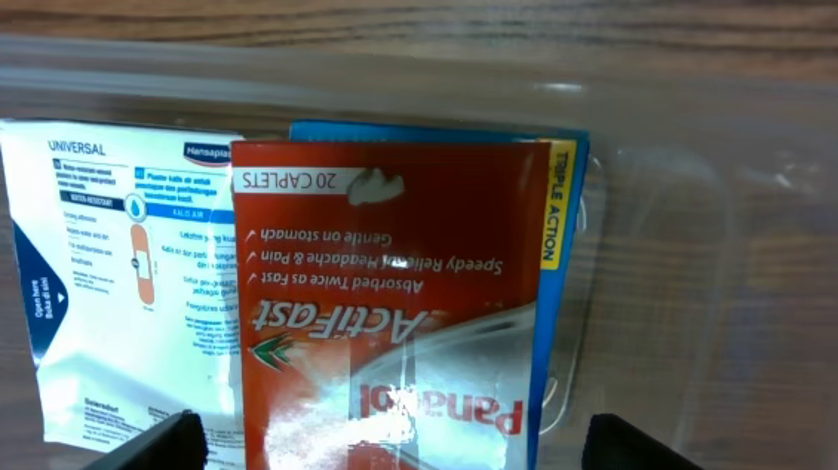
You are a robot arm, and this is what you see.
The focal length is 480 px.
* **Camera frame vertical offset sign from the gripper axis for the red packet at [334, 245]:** up
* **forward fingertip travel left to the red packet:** 3.6 cm
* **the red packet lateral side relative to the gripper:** left
